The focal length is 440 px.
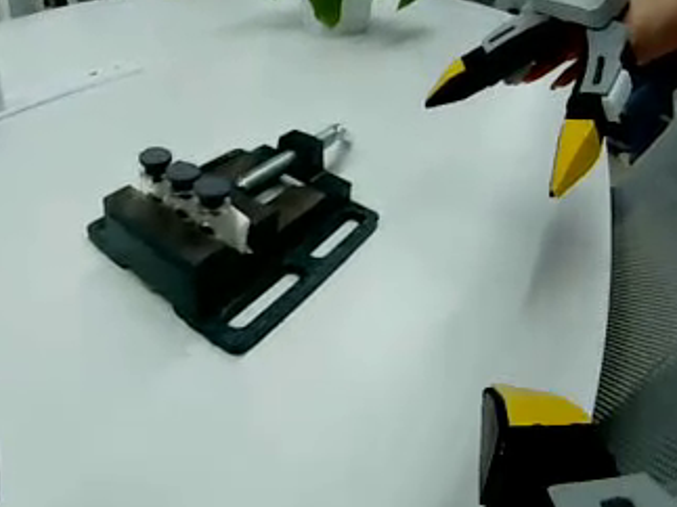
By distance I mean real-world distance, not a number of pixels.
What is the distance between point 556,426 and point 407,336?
14.9 centimetres

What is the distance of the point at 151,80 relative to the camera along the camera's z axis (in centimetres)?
46.3

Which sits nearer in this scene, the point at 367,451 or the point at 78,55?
the point at 367,451

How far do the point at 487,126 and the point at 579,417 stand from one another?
0.46 meters

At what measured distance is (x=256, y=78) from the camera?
50.5 centimetres

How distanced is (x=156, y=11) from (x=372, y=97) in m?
0.60

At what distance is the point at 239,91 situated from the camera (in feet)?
1.53

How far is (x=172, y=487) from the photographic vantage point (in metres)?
0.15

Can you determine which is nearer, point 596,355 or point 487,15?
point 596,355

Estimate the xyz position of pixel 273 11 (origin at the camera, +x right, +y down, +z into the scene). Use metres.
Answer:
(-0.121, -0.523, 0.854)

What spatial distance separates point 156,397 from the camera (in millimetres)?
183

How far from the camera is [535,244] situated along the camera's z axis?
12.90 inches

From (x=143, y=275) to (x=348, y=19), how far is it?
0.68m

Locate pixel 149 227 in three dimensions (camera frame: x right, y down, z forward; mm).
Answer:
(-93, -12, 206)

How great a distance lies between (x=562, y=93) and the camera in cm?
70.3

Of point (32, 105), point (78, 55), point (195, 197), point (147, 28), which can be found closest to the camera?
point (195, 197)

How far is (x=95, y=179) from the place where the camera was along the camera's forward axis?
298 mm

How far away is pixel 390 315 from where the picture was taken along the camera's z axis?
0.817 ft

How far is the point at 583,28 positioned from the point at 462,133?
219 mm

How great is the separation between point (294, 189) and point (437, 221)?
0.11 meters

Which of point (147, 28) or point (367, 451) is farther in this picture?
point (147, 28)

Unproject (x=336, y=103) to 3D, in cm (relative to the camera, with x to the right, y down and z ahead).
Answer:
(0.2, -16.5, 47.5)

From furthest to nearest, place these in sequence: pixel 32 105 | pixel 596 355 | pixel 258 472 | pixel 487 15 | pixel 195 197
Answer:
pixel 487 15 → pixel 32 105 → pixel 596 355 → pixel 195 197 → pixel 258 472
